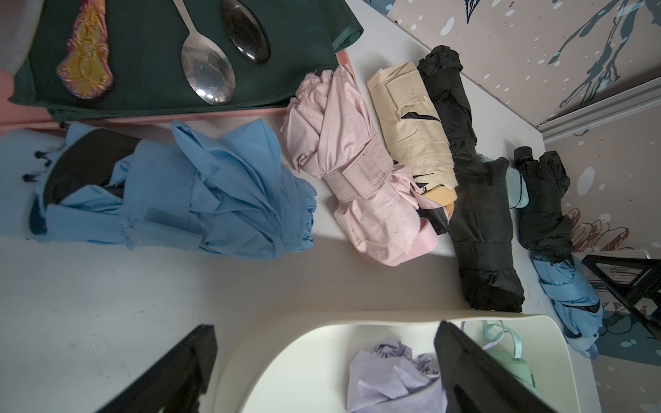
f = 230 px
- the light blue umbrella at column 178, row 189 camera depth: 129 mm
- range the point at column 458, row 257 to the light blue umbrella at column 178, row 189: 325 mm
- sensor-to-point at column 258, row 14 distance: 221 mm
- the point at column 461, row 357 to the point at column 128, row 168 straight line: 170 mm
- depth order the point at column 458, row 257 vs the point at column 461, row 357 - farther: The point at column 458, row 257
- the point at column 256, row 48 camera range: 219 mm
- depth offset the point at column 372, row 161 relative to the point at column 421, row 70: -139 mm
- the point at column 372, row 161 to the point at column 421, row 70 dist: 224 mm
